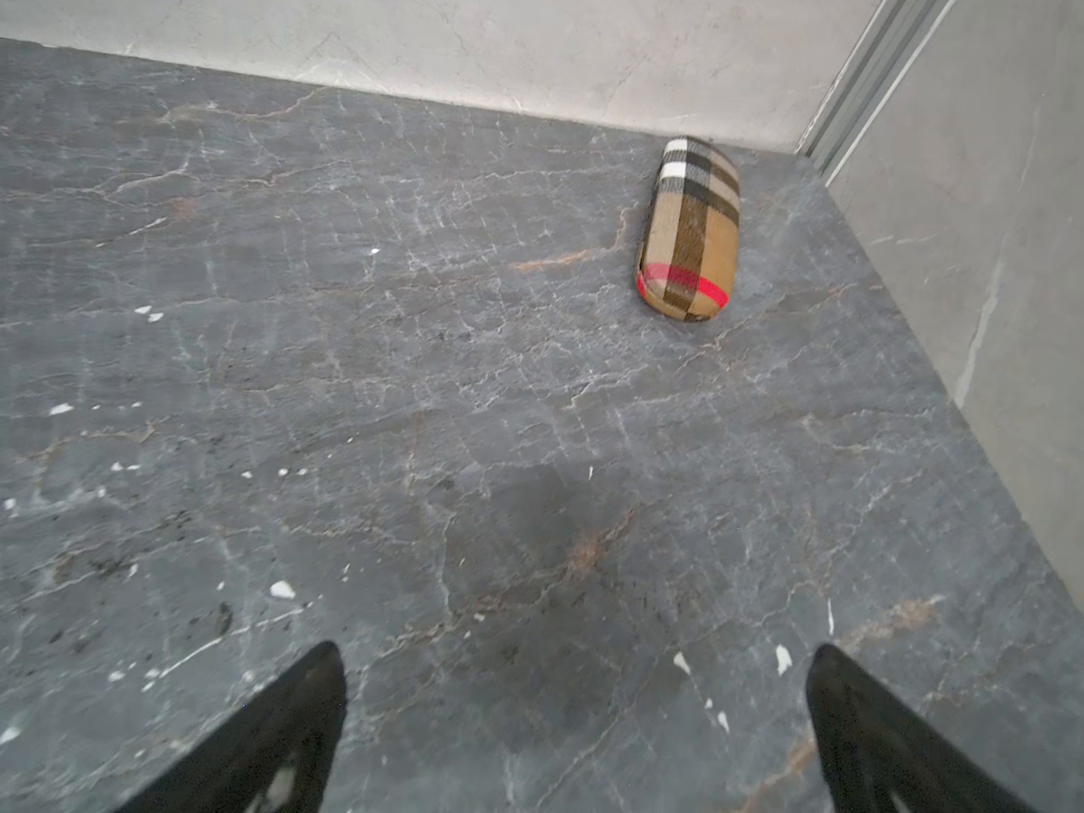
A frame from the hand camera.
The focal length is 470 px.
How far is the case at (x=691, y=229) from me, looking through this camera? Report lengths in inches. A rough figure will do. 11
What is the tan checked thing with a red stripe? Looks like a fabric-covered glasses case
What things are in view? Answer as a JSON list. ["plaid case", "dark grey marbled surface", "light grey walls", "metal corner trim", "white specks", "gripper fingers"]
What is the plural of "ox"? Oxen
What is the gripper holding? Nothing
